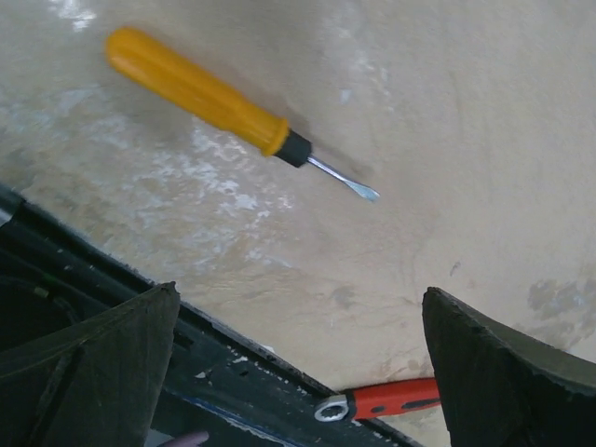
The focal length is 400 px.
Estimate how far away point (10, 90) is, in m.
0.15
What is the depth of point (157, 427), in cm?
32.0
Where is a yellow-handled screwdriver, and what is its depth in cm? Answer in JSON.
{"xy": [142, 60], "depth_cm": 14.2}
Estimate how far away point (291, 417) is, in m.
0.35
